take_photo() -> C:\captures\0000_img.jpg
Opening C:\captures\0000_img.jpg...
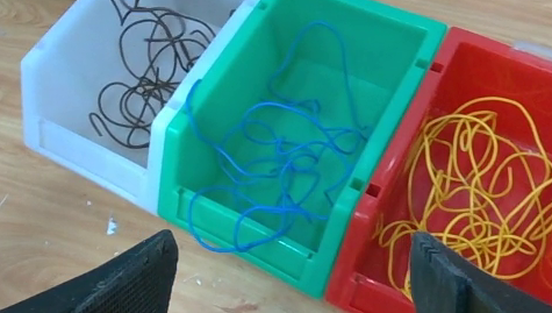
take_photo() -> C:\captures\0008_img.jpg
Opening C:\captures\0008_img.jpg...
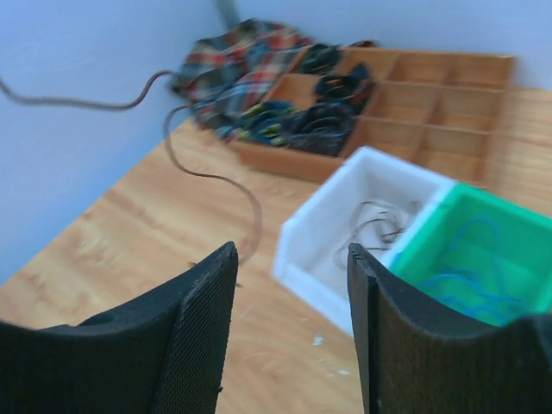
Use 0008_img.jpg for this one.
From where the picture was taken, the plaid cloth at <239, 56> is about 74.8cm away.
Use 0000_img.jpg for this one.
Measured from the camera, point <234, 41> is 32.5cm away.
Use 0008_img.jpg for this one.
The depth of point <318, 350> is 37.9cm.
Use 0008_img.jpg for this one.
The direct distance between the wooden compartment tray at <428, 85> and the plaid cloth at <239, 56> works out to 39.7cm.
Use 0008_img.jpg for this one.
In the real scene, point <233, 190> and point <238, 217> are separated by 6.0cm, point to point.
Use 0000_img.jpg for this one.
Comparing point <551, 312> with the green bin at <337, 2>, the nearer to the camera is point <551, 312>.
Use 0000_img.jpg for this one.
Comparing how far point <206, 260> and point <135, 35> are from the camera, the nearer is point <206, 260>.
